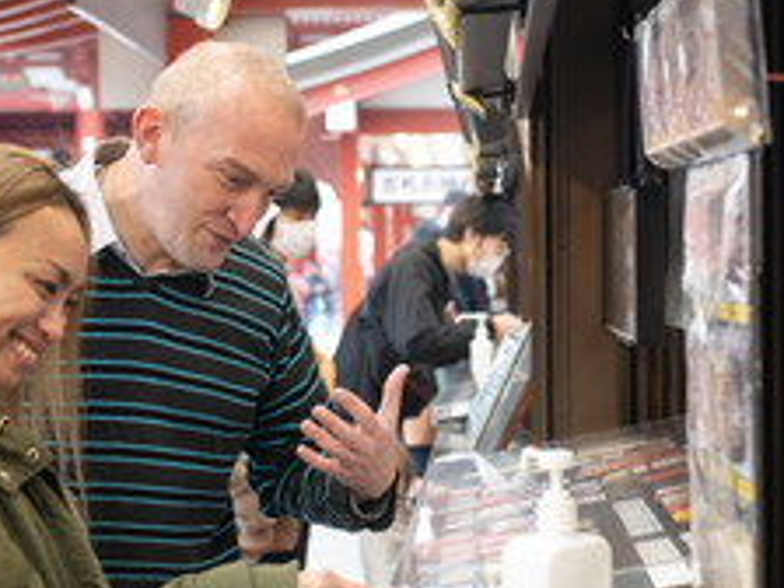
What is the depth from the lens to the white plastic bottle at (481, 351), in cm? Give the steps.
Edges: (482, 313), (477, 389)
True size across the line of sight ≈ 29.1 cm
Apparent size = √((482 − 477)² + (389 − 313)²) = 76 px
Focal length ≈ 1320 px
Distance = focal length × true size ÷ apparent size = 1320 × 29.1 ÷ 76 = 505.4 cm
